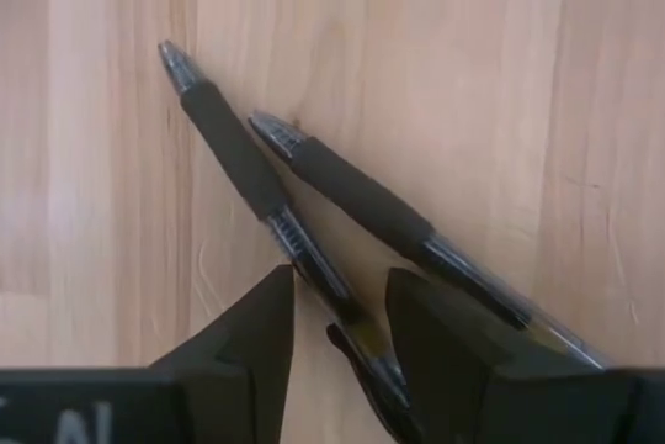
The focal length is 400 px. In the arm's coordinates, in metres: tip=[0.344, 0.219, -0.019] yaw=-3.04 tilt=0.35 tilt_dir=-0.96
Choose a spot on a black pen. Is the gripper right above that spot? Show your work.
Black pen: at (370, 204)
Where the gripper would land: (348, 289)
Error right in the image ~ 0.005 m
Error up in the image ~ 0.024 m
Image right, in the arm's axes = (cos(yaw), sin(yaw)) = (cos(-3.04), sin(-3.04)) = (-0.995, -0.101)
Image up, in the arm's axes = (-sin(yaw), cos(yaw)) = (0.101, -0.995)
Move = error right * image right + error up * image up = 0.005 * (-0.995, -0.101) + 0.024 * (0.101, -0.995) = (-0.003, -0.024) m
Target = tip + move = (0.344, 0.219) + (-0.003, -0.024) = (0.341, 0.195) m
Distance to move = sqrt((-0.003)**2 + (-0.024)**2) = 0.024 m
Lined up (within 0.02 m)? 0.024 >= 0.02, so no
